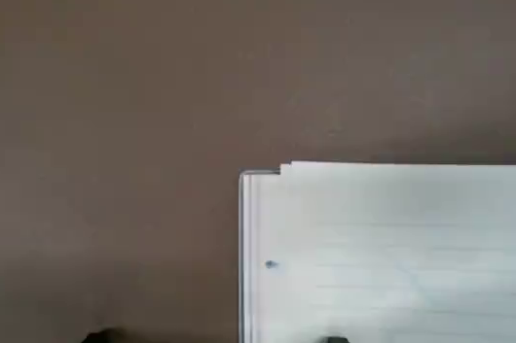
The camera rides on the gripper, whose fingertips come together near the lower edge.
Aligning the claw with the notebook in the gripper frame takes 76mm right and 36mm up.
